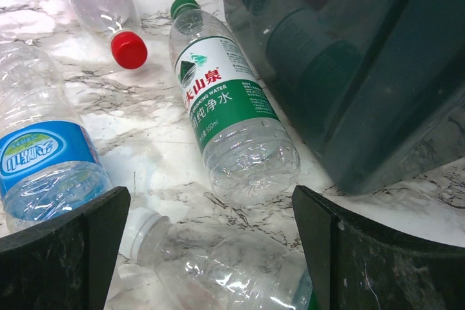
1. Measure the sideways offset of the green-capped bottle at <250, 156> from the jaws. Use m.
Right: 0.025m
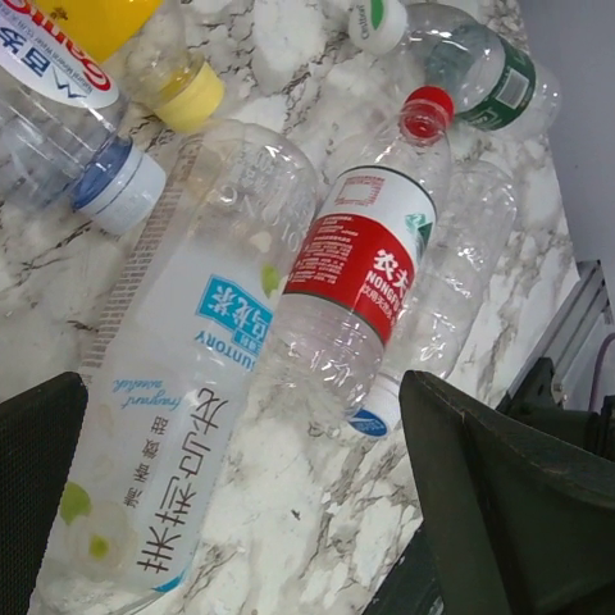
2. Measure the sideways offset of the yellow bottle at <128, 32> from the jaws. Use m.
Left: 0.042m
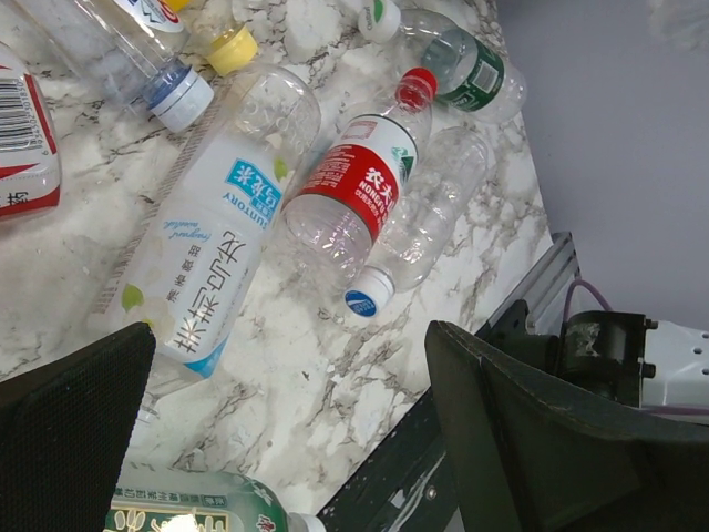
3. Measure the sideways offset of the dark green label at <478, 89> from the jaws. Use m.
Right: 0.172m
